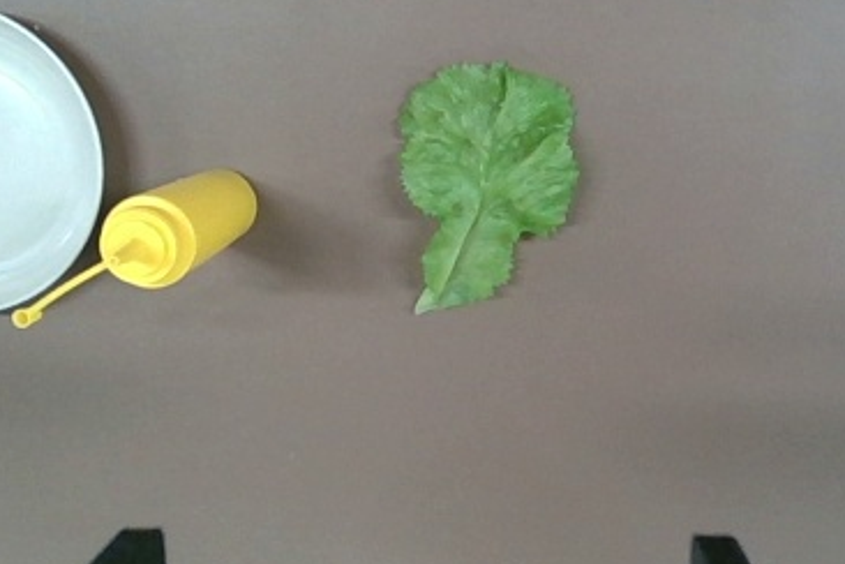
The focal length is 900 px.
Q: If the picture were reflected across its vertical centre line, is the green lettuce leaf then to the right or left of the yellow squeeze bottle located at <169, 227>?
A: left
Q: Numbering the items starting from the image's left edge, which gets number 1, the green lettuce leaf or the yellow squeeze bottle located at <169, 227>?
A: the yellow squeeze bottle
